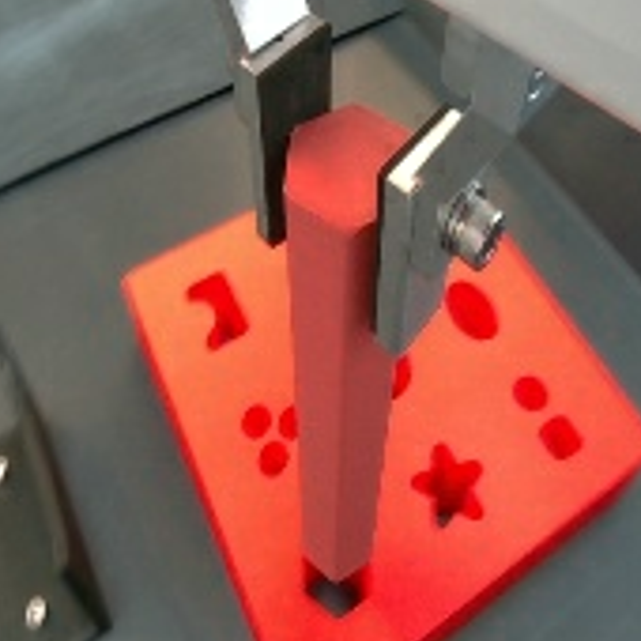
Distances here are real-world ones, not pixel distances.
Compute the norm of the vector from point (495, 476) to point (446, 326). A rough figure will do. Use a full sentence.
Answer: The vector from point (495, 476) to point (446, 326) has a length of 8 cm.
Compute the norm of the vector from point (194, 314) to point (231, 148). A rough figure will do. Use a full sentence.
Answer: The vector from point (194, 314) to point (231, 148) has a length of 18 cm.
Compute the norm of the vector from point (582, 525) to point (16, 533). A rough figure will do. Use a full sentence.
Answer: The vector from point (582, 525) to point (16, 533) has a length of 33 cm.
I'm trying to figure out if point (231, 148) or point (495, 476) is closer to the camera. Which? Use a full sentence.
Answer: The nearer to the camera, of point (231, 148) and point (495, 476), is point (495, 476).
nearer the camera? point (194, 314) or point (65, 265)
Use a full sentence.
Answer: Out of point (194, 314) and point (65, 265), closest to the camera is point (194, 314).
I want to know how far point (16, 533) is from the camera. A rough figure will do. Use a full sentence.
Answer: The estimated depth of point (16, 533) from the camera is 33 cm.
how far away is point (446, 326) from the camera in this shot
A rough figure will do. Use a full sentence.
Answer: The camera sees point (446, 326) at a depth of 36 cm.
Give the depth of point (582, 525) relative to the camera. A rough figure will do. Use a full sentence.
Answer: The distance from the camera to point (582, 525) comes out to 34 cm.
